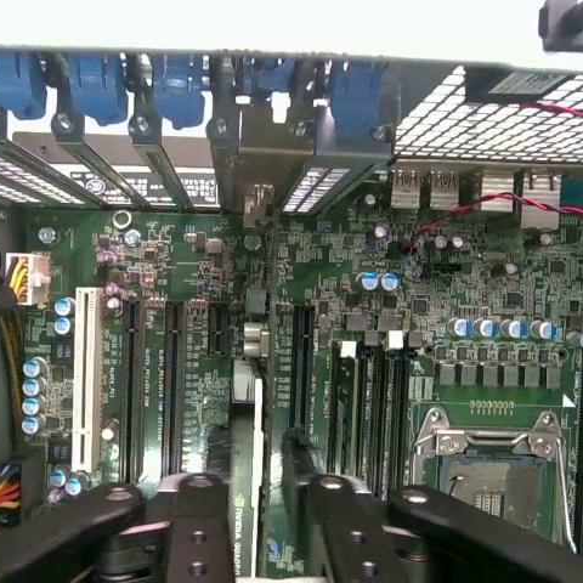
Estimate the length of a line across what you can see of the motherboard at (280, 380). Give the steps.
Physical size ≈ 27.1 cm
Edge pixels: (27, 380), (582, 380)
Size in the image = 582 − 27 = 555 px
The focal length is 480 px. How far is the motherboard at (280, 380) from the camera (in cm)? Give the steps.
Depth = focal length × physical size ÷ size in the image = 480 × 27.1 ÷ 555 = 23.4 cm
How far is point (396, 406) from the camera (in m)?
0.231
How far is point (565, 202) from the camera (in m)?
0.227
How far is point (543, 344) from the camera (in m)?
0.234
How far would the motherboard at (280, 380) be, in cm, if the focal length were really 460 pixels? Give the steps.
Depth = focal length × physical size ÷ size in the image = 460 × 27.1 ÷ 555 = 22.5 cm
